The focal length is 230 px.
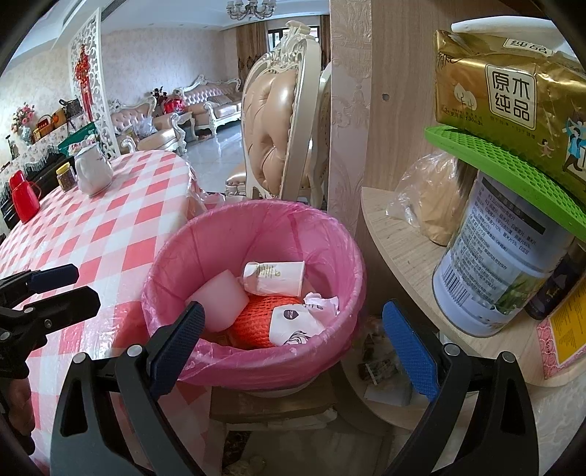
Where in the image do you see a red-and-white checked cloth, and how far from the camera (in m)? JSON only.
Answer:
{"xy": [110, 219], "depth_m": 0.343}

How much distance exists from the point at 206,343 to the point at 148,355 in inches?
3.91

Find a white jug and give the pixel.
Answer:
(91, 171)

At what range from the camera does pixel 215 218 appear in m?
0.305

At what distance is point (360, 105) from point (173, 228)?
327 millimetres

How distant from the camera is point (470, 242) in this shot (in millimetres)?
123

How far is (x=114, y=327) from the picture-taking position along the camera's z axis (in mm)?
177

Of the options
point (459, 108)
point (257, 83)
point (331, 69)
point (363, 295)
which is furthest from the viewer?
point (257, 83)

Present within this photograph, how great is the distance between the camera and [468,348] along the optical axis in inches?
5.02

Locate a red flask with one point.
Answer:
[23,196]

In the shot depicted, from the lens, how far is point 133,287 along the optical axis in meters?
0.221

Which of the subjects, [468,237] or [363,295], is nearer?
[468,237]

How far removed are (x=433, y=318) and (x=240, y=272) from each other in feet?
0.992

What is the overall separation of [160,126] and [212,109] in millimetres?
1115

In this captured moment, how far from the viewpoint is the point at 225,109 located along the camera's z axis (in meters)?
3.566

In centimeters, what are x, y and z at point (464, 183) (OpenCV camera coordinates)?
(16.4, -5.6, 16.9)

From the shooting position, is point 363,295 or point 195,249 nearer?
point 363,295

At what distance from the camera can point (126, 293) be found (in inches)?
8.36

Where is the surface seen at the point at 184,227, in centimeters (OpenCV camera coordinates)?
(-14.8, -1.8, 27.5)

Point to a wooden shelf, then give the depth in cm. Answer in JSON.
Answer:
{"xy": [402, 253], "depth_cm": 21.3}

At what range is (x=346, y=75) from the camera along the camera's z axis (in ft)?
0.781

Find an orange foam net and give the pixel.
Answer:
(253, 322)

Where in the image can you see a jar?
(66, 177)
